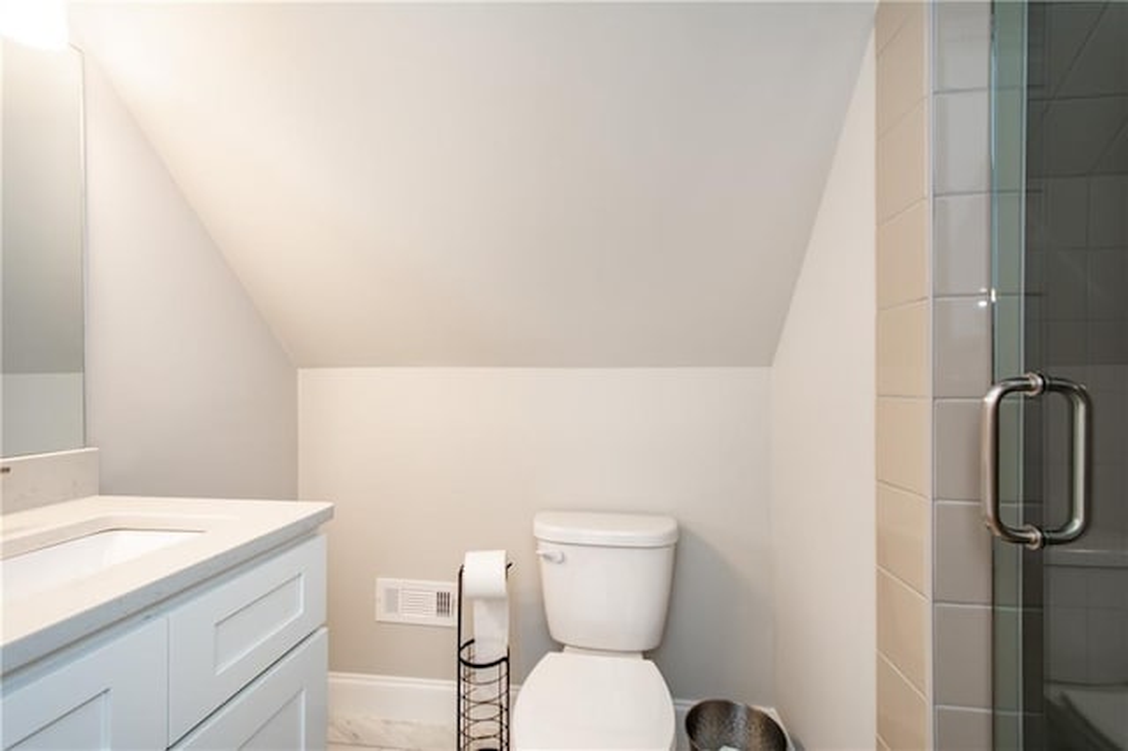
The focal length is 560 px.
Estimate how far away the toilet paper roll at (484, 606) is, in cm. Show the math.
Opposite edges: (483, 550), (488, 662)
True size ≈ 33.1 cm
Size in the image = √((488 - 483)² + (662 - 550)²) = 112 px
Depth = focal length × true size / size in the image = 560 × 33.1 / 112 = 165.5 cm
